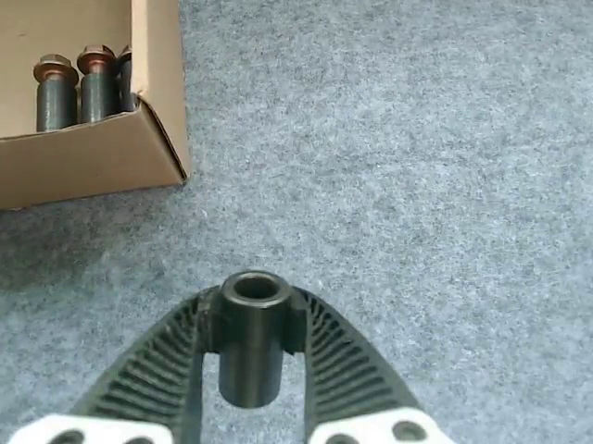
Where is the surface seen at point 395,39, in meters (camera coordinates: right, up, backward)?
(0.054, 0.106, -0.244)

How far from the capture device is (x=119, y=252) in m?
0.199

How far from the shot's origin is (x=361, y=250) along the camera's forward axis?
0.195 m

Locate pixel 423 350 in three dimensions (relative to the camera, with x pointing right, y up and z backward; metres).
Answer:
(0.051, -0.054, -0.178)

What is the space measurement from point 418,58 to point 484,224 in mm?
104

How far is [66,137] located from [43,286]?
0.083m

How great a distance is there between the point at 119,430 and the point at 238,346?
40 mm

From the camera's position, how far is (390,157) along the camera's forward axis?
0.214 metres

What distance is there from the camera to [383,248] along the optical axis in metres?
0.195

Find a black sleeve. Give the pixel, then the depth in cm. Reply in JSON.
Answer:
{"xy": [251, 347], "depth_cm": 11.0}

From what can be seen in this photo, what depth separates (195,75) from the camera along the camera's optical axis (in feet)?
0.776

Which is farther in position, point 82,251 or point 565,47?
point 565,47

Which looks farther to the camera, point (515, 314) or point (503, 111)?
point (503, 111)

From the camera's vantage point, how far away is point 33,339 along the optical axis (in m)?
0.184

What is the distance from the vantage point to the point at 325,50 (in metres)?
0.240

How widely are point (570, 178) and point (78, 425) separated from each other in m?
0.226

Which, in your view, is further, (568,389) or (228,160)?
(228,160)

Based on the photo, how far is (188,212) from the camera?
0.204 meters
